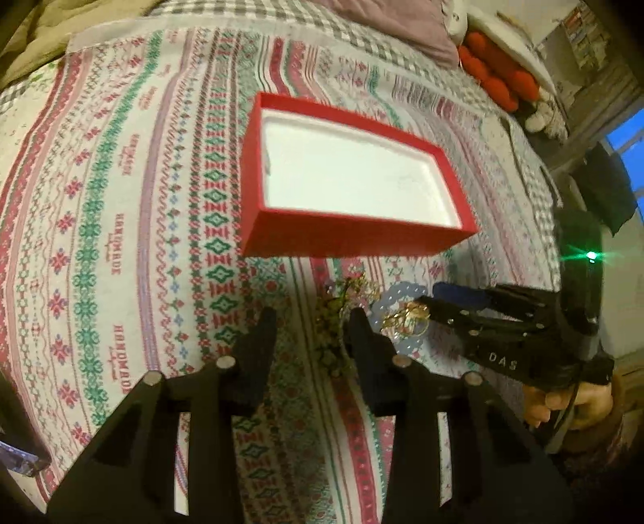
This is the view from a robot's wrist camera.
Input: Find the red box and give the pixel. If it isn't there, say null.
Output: (x=354, y=238)
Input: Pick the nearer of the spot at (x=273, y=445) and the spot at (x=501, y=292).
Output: The spot at (x=273, y=445)
